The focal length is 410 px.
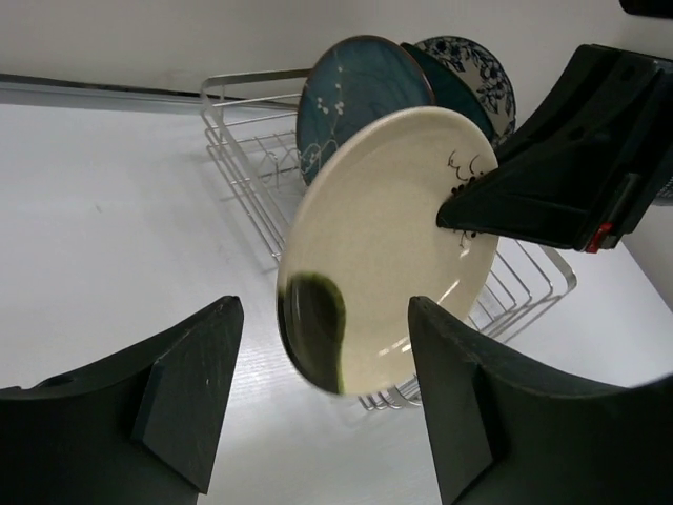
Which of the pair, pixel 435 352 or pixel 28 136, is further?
pixel 28 136

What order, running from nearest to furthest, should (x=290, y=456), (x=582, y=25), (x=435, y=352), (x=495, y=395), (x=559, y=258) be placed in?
(x=495, y=395) → (x=435, y=352) → (x=290, y=456) → (x=559, y=258) → (x=582, y=25)

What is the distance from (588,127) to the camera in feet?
0.667

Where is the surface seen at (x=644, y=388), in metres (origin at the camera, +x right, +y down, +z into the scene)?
(0.030, 0.013, 0.040)

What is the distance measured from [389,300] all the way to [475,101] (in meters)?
0.311

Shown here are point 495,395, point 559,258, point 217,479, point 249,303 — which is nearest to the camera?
point 495,395

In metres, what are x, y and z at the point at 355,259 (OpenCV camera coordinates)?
(0.008, 0.000, 0.199)

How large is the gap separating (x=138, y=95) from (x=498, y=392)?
0.600 m

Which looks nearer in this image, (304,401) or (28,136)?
(304,401)

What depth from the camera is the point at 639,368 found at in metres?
0.613

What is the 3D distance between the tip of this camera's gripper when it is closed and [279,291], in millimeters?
23

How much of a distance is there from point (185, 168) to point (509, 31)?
57.1 centimetres

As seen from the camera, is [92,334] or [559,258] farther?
[559,258]

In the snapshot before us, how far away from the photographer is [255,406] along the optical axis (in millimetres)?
387

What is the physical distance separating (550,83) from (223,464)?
88.9cm

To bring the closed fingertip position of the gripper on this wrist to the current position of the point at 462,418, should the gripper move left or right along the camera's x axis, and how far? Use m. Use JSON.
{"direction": "right", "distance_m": 0.032}

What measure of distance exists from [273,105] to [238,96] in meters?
0.055

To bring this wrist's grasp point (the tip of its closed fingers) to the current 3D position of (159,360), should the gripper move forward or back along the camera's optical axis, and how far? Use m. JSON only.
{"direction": "back", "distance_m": 0.063}

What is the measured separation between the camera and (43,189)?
1.389 ft

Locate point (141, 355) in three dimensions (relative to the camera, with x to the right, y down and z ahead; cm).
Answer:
(-4.4, 2.1, 9.0)

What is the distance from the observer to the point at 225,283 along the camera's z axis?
1.452 feet

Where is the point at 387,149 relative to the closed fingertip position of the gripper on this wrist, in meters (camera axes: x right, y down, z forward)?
(0.027, -0.064, 0.031)

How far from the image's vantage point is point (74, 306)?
0.375 meters

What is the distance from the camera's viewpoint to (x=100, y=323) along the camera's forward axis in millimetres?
376

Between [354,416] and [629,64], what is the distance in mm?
359

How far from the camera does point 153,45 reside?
504mm

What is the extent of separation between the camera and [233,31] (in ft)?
1.714
